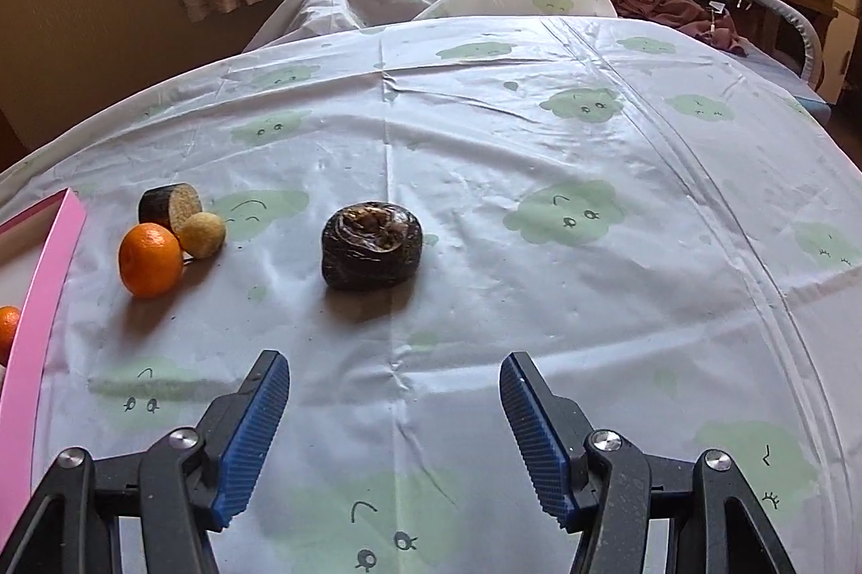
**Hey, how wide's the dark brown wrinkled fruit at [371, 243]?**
Roughly 44 millimeters.

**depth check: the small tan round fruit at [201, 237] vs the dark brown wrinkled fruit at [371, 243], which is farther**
The small tan round fruit.

